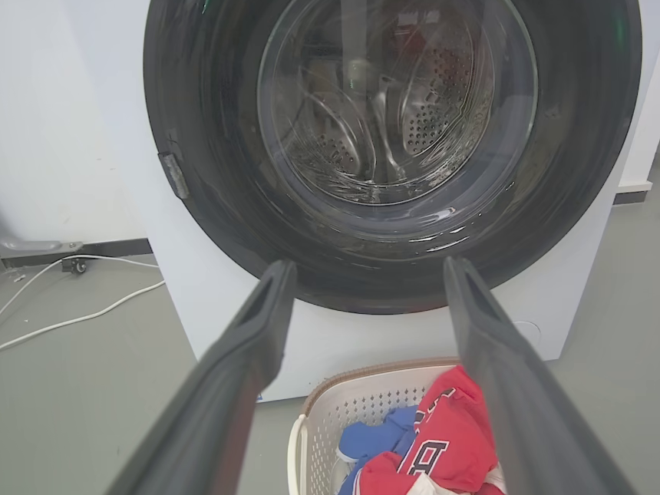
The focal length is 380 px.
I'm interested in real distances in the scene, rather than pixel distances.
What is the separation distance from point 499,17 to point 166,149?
0.362 meters

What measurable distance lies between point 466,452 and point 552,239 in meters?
0.279

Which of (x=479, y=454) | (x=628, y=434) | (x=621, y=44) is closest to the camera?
(x=621, y=44)

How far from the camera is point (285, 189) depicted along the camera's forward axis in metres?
0.457

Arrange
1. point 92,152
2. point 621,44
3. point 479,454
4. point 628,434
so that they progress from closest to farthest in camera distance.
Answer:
point 621,44 < point 479,454 < point 628,434 < point 92,152

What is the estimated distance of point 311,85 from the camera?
42.4cm

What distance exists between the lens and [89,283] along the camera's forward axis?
3.562 ft

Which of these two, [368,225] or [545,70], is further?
[368,225]

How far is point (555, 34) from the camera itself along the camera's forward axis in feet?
1.095

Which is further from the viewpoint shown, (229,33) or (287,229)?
(287,229)

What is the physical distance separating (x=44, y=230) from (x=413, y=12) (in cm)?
115.8

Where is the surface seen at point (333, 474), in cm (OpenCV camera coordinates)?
(0.4, 30.5, 50.9)

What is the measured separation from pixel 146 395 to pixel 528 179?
742 millimetres

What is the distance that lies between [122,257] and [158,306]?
30.4 cm

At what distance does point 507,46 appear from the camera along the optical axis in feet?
1.255

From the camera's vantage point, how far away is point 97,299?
1.016 meters

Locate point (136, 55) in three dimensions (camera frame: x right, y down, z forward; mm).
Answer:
(-179, -179, 373)

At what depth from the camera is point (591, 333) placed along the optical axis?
0.710m

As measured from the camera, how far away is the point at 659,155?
1.348 metres

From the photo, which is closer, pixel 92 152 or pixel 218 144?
pixel 218 144

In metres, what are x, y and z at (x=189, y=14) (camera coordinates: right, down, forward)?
(-0.119, -0.198, 0.333)

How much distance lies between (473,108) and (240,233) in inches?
12.49

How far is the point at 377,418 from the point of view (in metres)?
0.564
